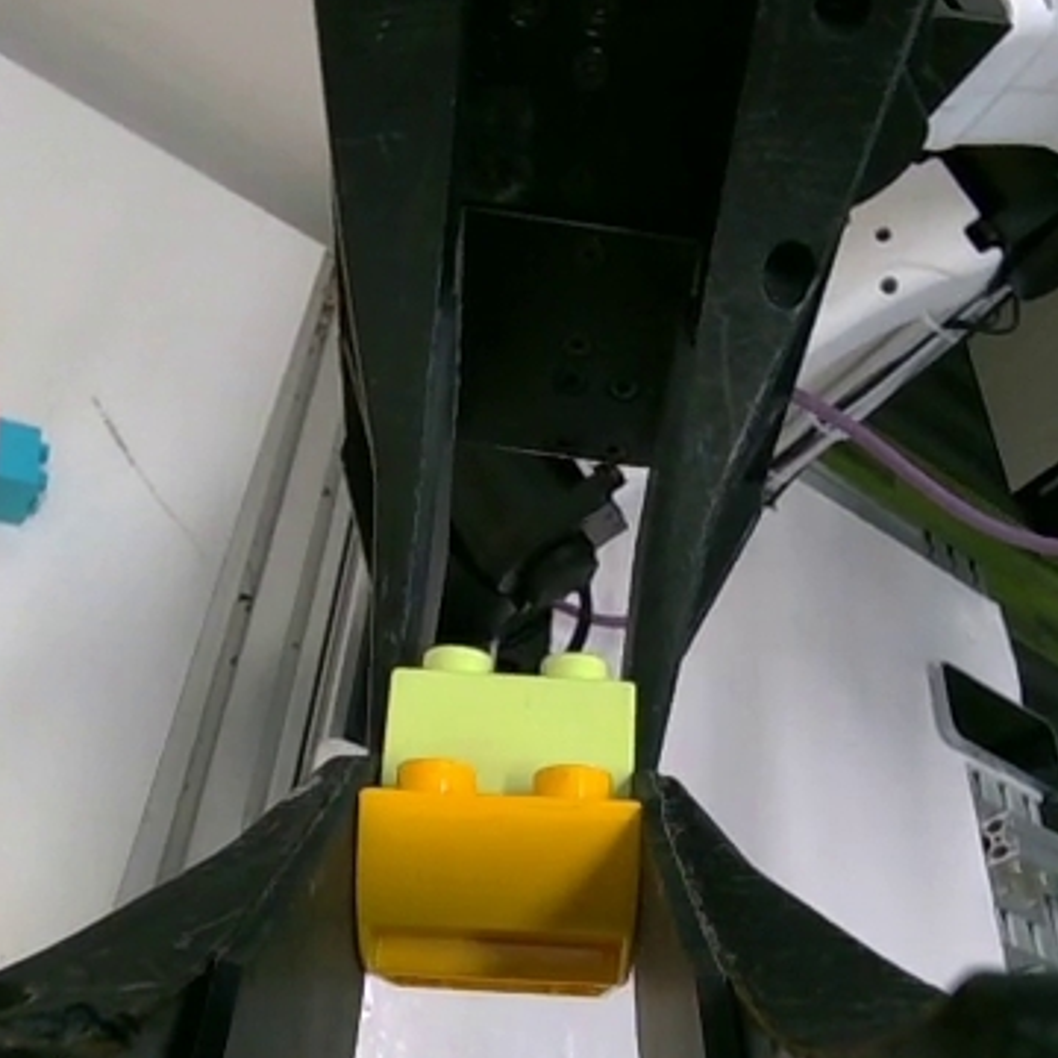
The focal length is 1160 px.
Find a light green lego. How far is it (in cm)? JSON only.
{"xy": [509, 727], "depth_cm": 14.5}
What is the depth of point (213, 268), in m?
0.663
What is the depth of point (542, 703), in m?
0.146
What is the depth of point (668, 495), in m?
0.165
